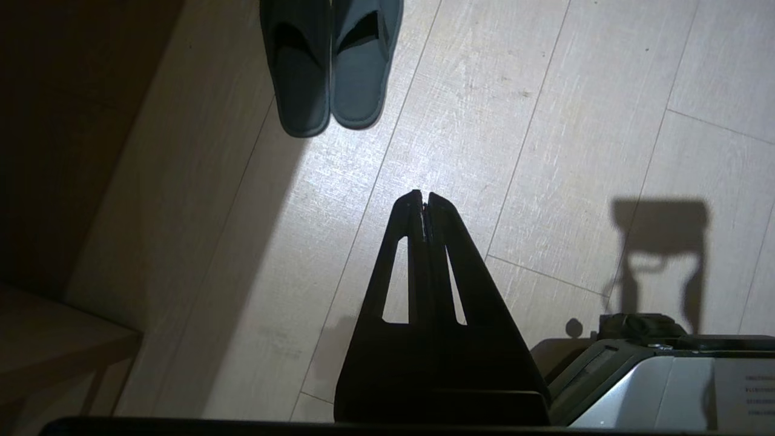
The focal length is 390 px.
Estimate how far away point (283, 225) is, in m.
0.60
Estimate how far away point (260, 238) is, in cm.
59.9
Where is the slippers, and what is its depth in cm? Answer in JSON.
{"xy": [330, 66], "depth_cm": 60.9}
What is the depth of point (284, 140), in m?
0.61
